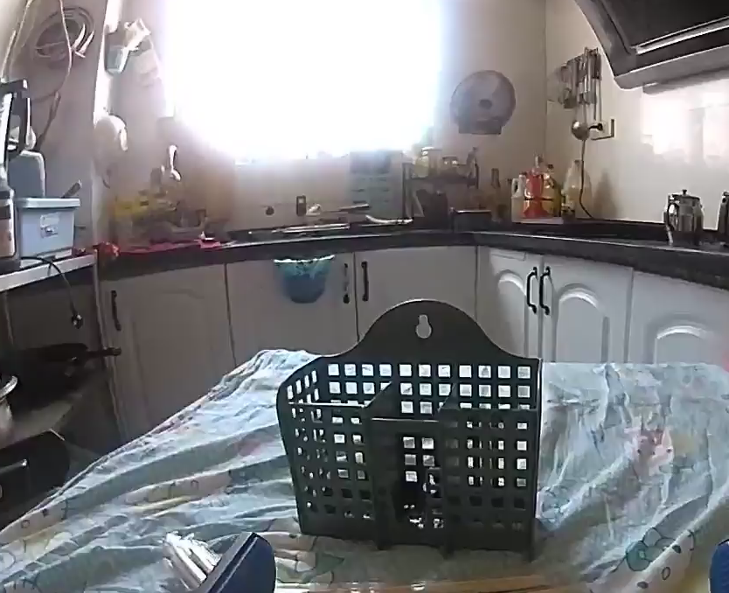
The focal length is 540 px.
(1) the depth at pixel (59, 252)?
A) 52 centimeters
B) 139 centimeters
C) 85 centimeters
D) 227 centimeters
Solution: B)
(2) the depth at pixel (272, 98)?
A) 509 centimeters
B) 776 centimeters
C) 219 centimeters
D) 334 centimeters
Solution: C)
(3) the depth at pixel (99, 209)?
A) 187 centimeters
B) 88 centimeters
Solution: A)
(4) the depth at pixel (171, 130)?
A) 134 centimeters
B) 205 centimeters
Solution: B)
